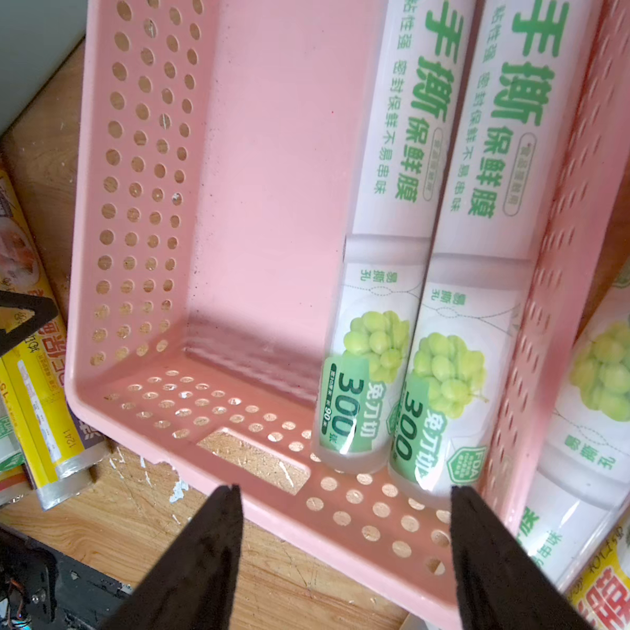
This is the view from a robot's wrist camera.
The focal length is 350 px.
Your fingertips get to the pink basket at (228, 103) if you move the hand 9.2 cm left, 9.7 cm up and 22.4 cm forward.
